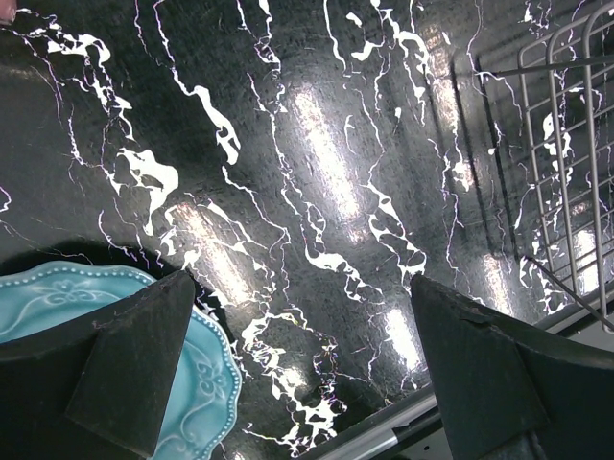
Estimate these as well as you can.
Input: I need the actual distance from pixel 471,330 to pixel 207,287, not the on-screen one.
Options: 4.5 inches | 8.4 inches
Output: 8.4 inches
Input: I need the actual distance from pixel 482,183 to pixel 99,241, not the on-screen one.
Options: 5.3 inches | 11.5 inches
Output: 11.5 inches
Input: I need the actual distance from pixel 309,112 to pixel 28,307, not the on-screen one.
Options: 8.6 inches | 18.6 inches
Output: 8.6 inches
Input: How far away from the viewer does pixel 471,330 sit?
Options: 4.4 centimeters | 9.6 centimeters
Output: 9.6 centimeters
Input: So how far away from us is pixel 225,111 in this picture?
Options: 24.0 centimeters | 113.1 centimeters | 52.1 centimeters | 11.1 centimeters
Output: 24.0 centimeters
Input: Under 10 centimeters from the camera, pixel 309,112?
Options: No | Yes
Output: No
